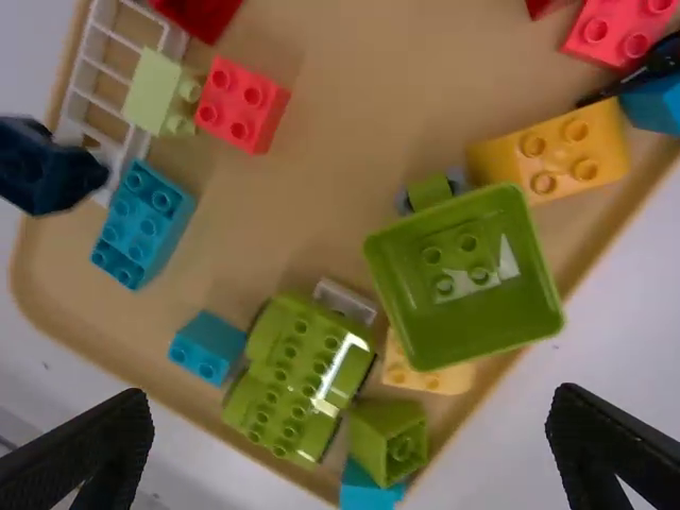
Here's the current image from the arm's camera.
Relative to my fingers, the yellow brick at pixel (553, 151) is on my right.
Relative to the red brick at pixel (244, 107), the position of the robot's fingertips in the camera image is lower.
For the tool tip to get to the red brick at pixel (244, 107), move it 4.7 centimeters to the left, 5.2 centimeters up and 12.7 centimeters forward.
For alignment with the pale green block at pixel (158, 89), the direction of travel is left.
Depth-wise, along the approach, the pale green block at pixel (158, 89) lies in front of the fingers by 12.4 centimeters.
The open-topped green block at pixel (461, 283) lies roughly 10.3 centimeters from the fingertips.
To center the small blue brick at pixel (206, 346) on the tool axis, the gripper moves 7.5 centimeters to the left and 6.3 centimeters down.
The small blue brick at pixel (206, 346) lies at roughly 21.5 centimeters from the camera.
